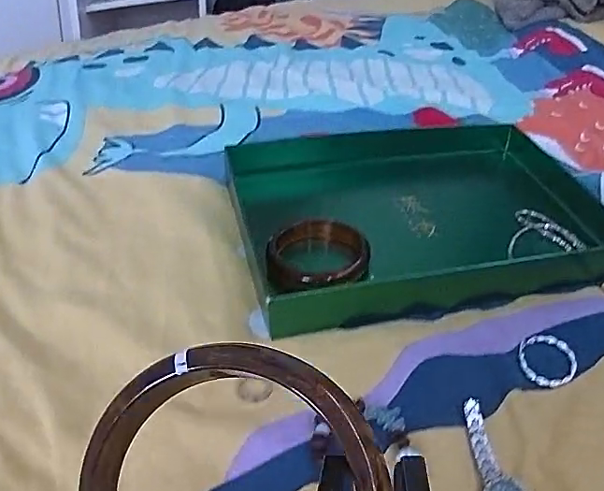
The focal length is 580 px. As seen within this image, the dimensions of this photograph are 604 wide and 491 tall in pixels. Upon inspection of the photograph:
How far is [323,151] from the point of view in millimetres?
546

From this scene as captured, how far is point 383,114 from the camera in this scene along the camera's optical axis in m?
0.645

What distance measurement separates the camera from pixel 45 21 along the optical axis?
6.541 feet

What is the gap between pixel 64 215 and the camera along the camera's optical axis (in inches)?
19.46

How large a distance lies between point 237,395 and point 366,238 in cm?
18.0

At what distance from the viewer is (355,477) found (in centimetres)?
11.0

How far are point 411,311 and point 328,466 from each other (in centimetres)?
28.2

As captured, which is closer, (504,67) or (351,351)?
(351,351)

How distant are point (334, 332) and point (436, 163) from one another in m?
0.260

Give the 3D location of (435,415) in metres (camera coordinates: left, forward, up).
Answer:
(-0.075, 0.309, -0.096)

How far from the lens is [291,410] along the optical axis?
0.323 meters

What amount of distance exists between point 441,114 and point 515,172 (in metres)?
0.121

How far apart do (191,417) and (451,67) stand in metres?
0.695

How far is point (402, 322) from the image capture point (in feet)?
1.237

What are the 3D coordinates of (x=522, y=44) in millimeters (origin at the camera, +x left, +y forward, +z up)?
(-348, 859, 340)

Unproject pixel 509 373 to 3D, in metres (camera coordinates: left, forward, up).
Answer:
(-0.129, 0.337, -0.079)

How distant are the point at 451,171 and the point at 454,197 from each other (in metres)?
0.049

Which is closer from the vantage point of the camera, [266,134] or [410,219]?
[410,219]

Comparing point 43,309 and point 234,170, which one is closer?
point 43,309

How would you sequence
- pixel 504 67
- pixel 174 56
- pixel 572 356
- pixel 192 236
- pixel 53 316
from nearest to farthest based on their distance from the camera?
pixel 572 356, pixel 53 316, pixel 192 236, pixel 504 67, pixel 174 56

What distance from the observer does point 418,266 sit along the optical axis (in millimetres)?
427

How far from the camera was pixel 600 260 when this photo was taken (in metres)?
0.405

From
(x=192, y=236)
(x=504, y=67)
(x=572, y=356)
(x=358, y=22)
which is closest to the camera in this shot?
(x=572, y=356)
